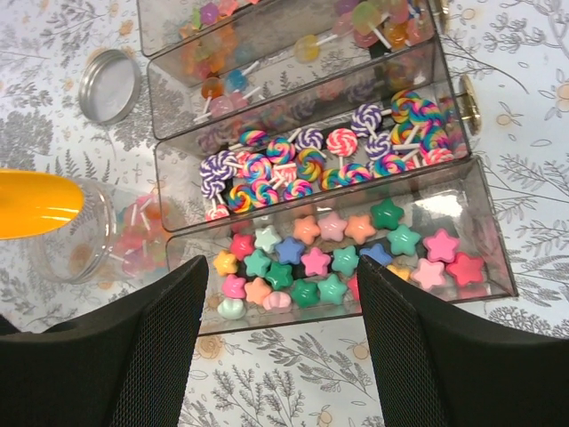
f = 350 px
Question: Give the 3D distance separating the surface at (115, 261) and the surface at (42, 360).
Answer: approximately 29.7cm

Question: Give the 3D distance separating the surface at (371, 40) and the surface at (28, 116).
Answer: approximately 44.7cm

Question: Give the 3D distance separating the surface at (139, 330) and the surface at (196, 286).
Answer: approximately 4.8cm

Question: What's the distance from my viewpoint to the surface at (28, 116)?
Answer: approximately 46.0cm

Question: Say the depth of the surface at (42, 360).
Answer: approximately 4.9cm

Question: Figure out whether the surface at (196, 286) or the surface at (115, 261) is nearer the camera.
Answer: the surface at (196, 286)

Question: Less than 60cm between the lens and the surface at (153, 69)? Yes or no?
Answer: yes

